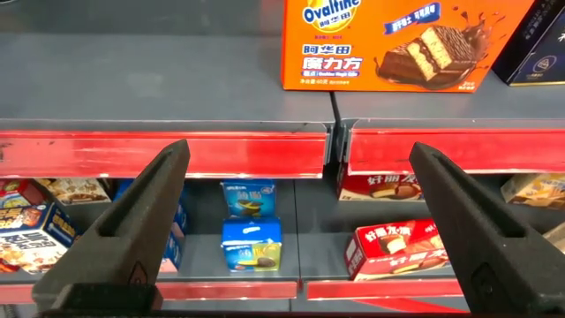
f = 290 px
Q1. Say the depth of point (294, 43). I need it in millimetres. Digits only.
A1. 231

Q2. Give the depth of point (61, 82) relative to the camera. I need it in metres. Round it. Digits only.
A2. 0.27

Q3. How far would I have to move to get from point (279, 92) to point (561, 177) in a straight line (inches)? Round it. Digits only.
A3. 27

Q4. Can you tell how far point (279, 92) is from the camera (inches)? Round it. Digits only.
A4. 10

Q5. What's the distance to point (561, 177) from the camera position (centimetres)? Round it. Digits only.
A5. 59

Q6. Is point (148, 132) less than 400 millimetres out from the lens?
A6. yes

